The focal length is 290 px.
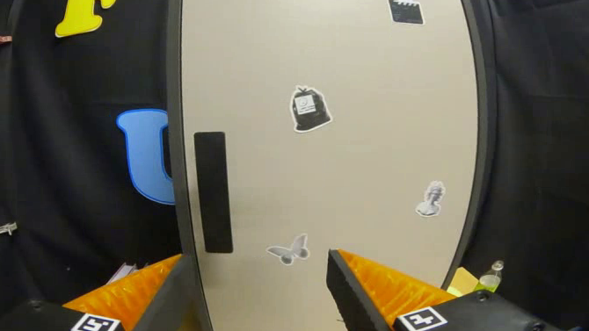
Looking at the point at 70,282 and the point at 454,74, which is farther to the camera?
the point at 70,282

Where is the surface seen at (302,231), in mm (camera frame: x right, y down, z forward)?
(11, 85, 316)

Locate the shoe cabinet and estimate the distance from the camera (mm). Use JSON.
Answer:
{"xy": [326, 133], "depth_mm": 291}

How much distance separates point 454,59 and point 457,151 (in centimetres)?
12.4

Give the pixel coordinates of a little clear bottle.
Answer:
(490, 277)

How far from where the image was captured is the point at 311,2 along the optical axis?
258 mm

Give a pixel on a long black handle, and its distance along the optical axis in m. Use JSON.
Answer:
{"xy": [213, 191], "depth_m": 0.298}

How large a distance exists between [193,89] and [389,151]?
8.71 inches

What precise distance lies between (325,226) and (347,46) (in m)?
0.224

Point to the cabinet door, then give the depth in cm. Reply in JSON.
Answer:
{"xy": [340, 70], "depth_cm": 27.7}

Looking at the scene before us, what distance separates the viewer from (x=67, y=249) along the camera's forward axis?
25.59 inches

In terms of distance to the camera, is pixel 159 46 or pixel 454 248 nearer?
pixel 454 248

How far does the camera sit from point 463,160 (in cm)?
31.0

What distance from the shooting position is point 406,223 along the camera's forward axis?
1.068 ft

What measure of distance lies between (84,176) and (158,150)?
9.55 inches

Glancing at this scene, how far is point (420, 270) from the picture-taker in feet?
1.143

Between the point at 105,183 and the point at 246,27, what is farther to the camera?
the point at 105,183

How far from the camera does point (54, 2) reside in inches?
19.79

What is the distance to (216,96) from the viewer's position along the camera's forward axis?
27.6 cm

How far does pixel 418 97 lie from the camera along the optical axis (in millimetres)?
289

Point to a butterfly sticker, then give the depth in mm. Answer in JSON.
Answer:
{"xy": [291, 253], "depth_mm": 322}

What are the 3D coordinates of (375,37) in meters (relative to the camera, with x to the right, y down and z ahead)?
(0.091, -0.153, 0.271)
